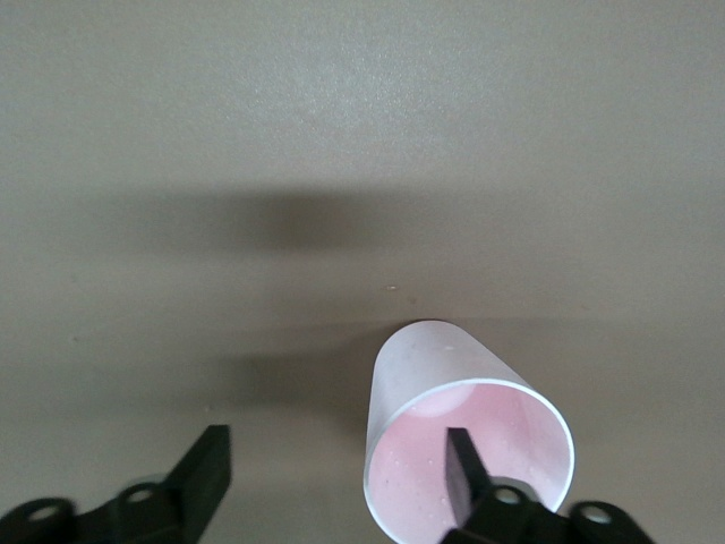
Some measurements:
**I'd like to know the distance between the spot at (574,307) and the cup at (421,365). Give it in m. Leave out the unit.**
0.108

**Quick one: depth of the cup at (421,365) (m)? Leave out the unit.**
0.166

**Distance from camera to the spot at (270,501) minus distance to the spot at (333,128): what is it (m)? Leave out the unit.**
0.052

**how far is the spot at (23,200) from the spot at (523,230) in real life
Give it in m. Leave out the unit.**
0.232

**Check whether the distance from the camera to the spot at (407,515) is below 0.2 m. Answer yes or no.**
Yes.

